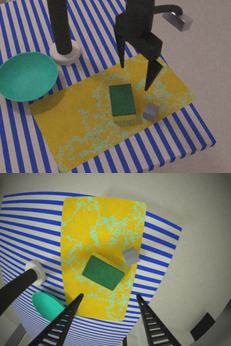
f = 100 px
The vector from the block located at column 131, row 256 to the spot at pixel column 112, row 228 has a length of 8 centimeters.
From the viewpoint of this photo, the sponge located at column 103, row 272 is 23 centimeters away.
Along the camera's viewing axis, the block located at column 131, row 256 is 22 centimeters out.
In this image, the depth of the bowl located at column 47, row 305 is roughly 32 centimeters.
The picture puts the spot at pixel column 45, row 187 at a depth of 92 centimeters.
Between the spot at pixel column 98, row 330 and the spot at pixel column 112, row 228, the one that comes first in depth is the spot at pixel column 112, row 228.
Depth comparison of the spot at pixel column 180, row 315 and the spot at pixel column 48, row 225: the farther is the spot at pixel column 180, row 315.
